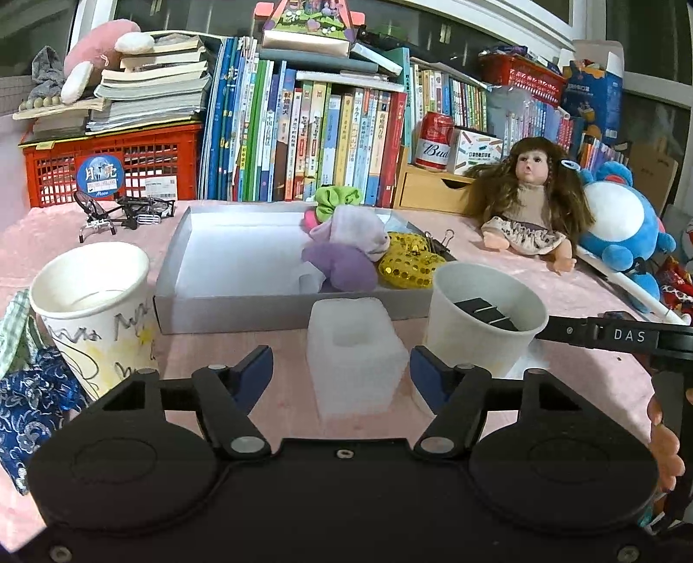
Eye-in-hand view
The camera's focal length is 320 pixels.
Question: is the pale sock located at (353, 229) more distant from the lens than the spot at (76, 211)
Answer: no

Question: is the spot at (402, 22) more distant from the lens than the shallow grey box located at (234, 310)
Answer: yes

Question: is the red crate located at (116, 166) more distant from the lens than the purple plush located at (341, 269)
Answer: yes

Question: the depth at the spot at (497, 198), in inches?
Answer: 20.5 in

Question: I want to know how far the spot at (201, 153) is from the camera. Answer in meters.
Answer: 0.487 m

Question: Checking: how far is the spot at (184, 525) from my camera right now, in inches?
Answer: 1.4 in

